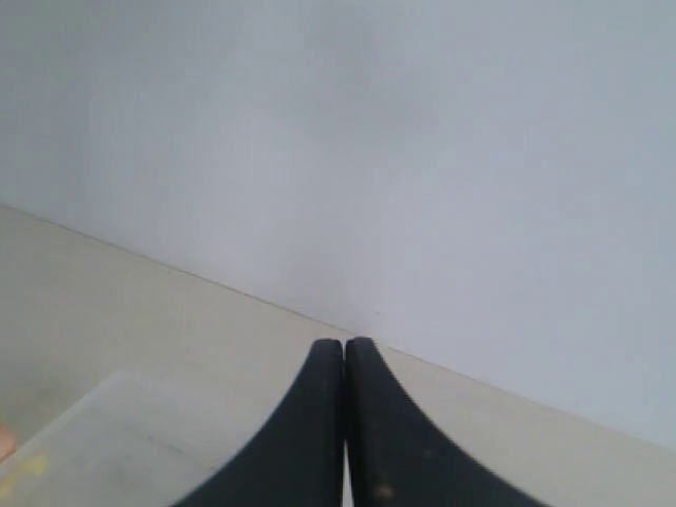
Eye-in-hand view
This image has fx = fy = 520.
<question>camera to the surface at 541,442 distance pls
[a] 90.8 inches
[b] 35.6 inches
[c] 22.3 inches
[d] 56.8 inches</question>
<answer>c</answer>
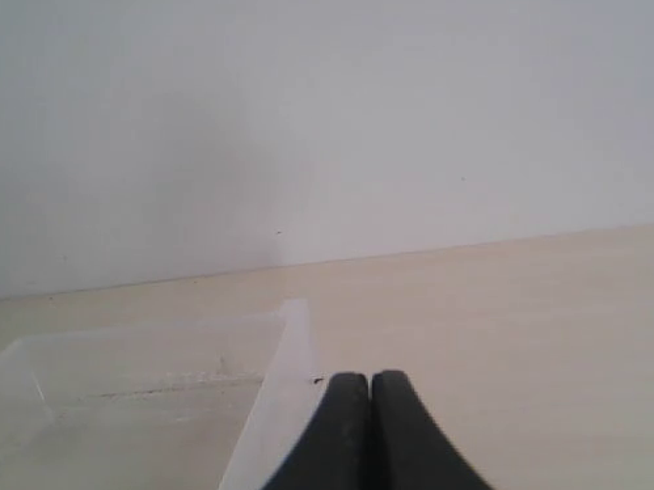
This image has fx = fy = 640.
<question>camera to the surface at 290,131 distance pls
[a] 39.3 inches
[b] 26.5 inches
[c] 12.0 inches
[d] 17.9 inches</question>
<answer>b</answer>
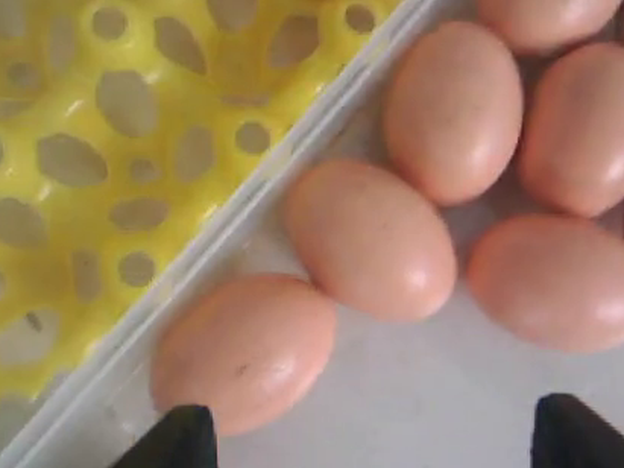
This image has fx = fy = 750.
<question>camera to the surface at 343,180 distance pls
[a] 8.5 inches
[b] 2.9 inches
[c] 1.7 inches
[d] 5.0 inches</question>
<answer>a</answer>
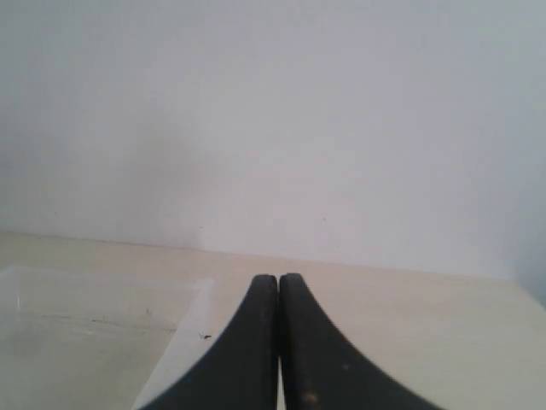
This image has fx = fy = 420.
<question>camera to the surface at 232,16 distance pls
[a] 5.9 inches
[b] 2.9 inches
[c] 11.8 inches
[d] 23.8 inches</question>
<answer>d</answer>
